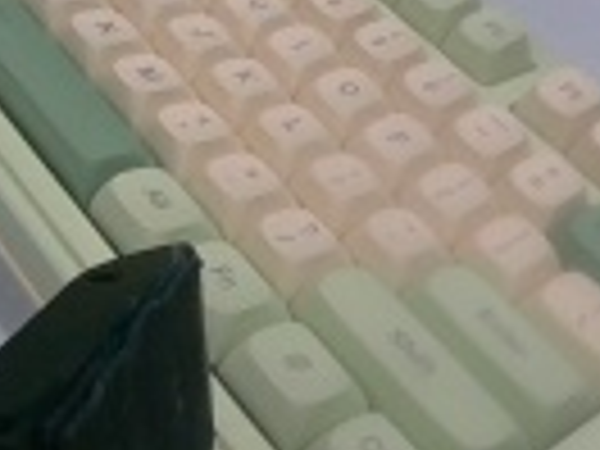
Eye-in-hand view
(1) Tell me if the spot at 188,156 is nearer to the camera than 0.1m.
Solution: Nope
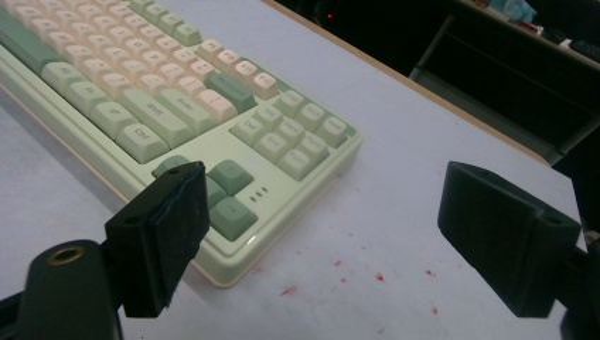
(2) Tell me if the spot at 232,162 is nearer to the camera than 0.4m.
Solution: Yep
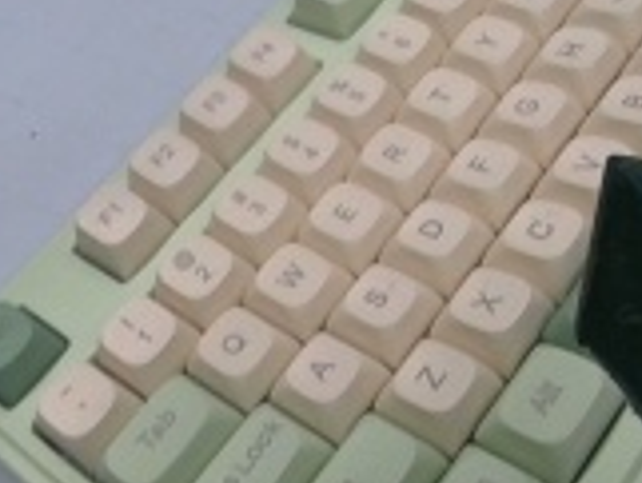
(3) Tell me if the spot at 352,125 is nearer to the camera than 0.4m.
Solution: Yep
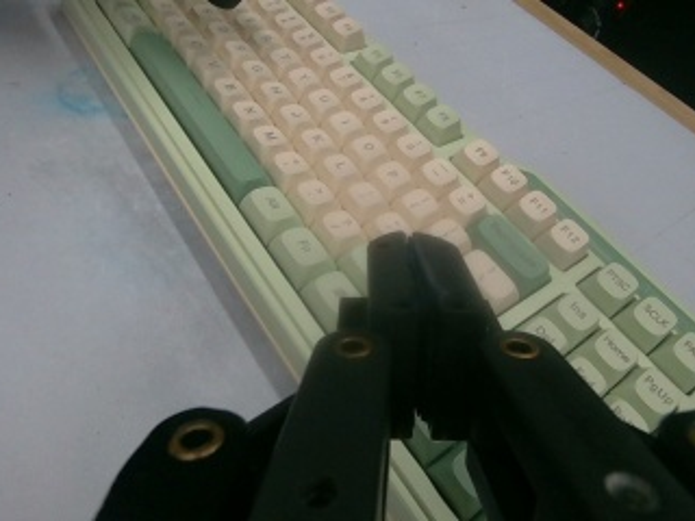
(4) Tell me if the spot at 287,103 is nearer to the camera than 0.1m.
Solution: Nope
